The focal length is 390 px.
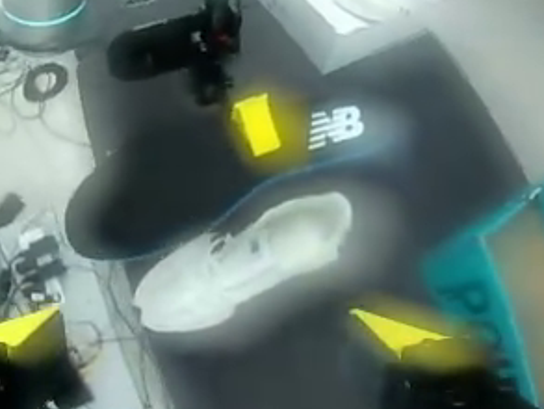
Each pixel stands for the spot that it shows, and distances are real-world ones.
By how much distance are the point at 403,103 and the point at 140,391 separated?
1059 millimetres

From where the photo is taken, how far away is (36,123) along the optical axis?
1342 mm

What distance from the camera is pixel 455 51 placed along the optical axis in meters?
1.789

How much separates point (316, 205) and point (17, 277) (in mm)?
1016

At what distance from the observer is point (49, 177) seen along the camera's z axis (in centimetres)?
128.0

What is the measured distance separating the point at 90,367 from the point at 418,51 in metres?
1.197

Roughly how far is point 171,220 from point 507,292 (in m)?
0.582

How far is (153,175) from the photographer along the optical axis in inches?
10.12

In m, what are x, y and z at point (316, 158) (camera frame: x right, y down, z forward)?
(0.032, -0.032, 0.282)

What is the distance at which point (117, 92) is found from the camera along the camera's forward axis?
1.935ft

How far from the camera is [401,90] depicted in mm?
661

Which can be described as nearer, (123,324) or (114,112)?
(114,112)

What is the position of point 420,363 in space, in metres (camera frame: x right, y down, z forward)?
(0.033, 0.034, 0.075)

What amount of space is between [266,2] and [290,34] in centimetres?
8.1

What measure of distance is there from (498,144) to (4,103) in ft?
5.722

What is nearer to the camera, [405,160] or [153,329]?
[153,329]

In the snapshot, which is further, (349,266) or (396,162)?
(396,162)

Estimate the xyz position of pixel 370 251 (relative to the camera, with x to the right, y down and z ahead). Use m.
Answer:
(0.145, 0.070, 0.562)

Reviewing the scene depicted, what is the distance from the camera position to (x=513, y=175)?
64.3 centimetres

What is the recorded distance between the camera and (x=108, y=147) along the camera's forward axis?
1.832 feet

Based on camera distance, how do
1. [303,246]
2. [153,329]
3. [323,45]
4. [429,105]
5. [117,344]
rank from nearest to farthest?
1. [153,329]
2. [303,246]
3. [323,45]
4. [429,105]
5. [117,344]

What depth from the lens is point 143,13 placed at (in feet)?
0.842

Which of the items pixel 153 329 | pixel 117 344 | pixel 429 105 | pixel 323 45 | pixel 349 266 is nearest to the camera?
pixel 153 329
